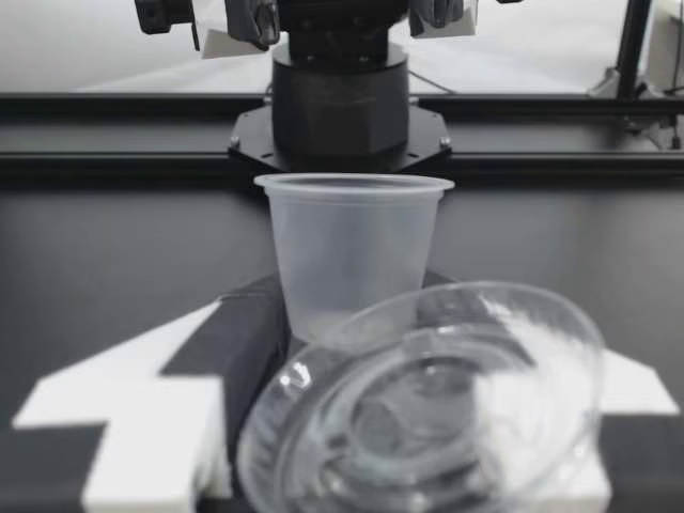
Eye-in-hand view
For the spot at column 153, row 200 and the spot at column 210, row 88, whose distance to the camera is larger?
Answer: The spot at column 210, row 88 is the farther one.
Order the spot at column 195, row 72 and the spot at column 499, row 186 by distance to the camera: which is closest?
Answer: Should be the spot at column 499, row 186.
how much farther is the spot at column 143, row 196 compared to the spot at column 659, row 288
Answer: Roughly 12.2 centimetres farther from the camera.
Estimate how far from the lens the spot at column 53, row 177 is.
Answer: Estimated at 60.9 centimetres.
